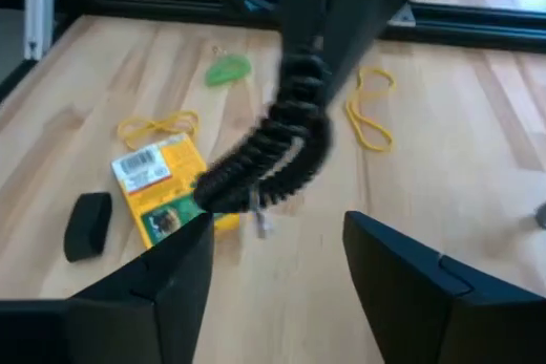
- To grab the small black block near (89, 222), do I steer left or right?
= left
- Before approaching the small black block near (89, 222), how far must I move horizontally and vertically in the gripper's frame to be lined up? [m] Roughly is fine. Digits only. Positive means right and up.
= -0.13, -0.06
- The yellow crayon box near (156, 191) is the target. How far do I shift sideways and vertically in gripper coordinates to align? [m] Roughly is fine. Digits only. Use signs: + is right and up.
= -0.09, -0.06
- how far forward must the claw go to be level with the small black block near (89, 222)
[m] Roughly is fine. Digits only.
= 0.12
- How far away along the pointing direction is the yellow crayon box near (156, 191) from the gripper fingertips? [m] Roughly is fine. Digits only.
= 0.16
